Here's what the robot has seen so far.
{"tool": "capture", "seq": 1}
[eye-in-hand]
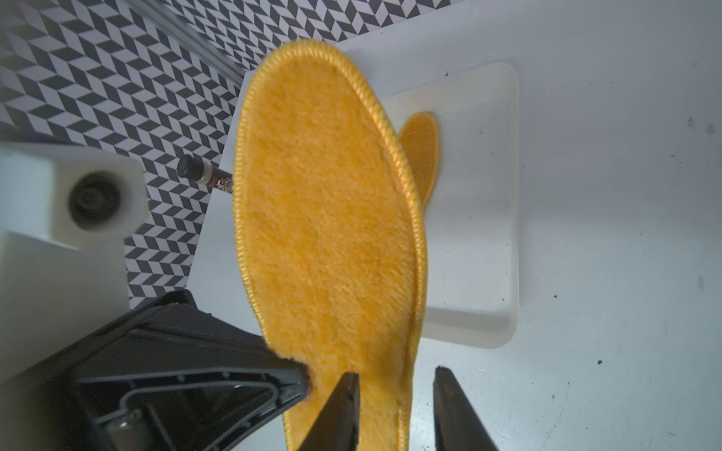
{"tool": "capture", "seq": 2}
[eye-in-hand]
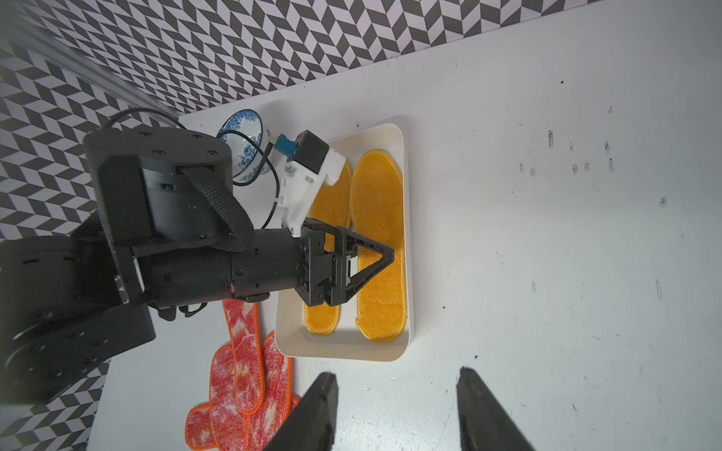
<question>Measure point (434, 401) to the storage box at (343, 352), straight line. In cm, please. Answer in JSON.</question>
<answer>{"answer_cm": 11.2}</answer>
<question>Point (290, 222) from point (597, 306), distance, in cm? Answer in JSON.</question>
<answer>{"answer_cm": 30.2}</answer>
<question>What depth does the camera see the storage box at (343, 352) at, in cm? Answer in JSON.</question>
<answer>{"answer_cm": 29.6}</answer>
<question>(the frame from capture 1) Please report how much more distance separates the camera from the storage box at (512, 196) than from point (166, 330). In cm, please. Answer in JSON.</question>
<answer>{"answer_cm": 16.2}</answer>
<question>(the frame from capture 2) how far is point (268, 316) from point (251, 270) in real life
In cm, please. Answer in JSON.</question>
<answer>{"answer_cm": 20.8}</answer>
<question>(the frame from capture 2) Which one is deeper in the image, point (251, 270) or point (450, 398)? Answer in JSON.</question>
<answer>{"answer": "point (450, 398)"}</answer>
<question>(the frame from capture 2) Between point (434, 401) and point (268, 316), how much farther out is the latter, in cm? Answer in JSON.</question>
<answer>{"answer_cm": 11.6}</answer>
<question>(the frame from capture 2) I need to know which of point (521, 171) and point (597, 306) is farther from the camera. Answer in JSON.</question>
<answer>{"answer": "point (521, 171)"}</answer>
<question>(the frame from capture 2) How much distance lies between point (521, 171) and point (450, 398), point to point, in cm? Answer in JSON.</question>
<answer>{"answer_cm": 24.9}</answer>
